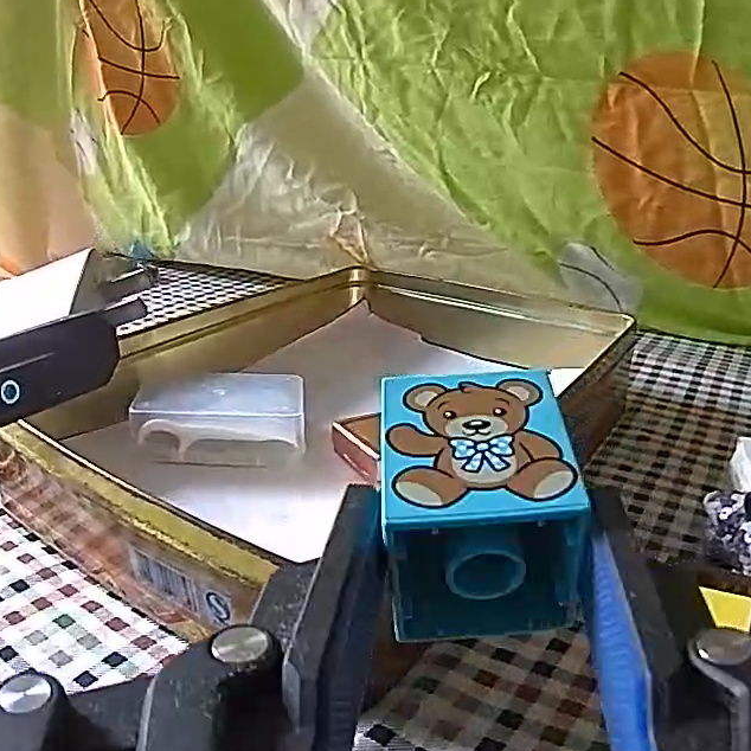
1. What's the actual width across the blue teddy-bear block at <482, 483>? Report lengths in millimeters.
Approximately 31 mm.
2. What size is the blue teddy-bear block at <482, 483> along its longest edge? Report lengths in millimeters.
Approximately 46 mm.
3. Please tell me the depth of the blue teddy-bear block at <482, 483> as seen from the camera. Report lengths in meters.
Approximately 0.109 m.
